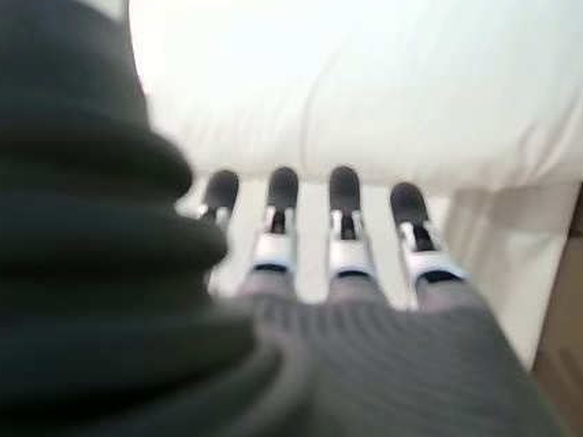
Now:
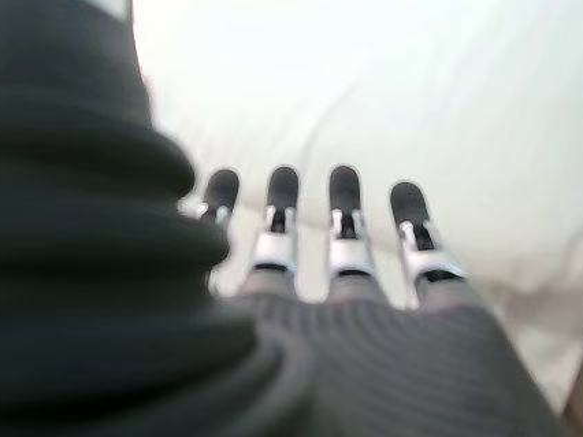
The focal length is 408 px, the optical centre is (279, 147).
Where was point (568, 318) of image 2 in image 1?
[545, 220]
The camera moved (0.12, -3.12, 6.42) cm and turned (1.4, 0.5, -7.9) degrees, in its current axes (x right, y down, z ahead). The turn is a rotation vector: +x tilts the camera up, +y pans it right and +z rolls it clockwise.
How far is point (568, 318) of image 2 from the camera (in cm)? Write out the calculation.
In image 1: (545, 220)
Lens distortion: small
With the camera's turn undone = (545, 220) rotated by (-1.4, -0.5, 7.9) degrees = (528, 266)
Parallax in y = 266 − 318 = -52 px
Pixels from centre = 266 − 147 = 119 px
Depth = (focal length × move down − pixels from centre × move ahead) / parallax = (408 × (-3.12) − 119 × 6.42) / (-52) = (-1272.96 − 763.98) / (-52) = -2036.94 / (-52) = 39.2 cm
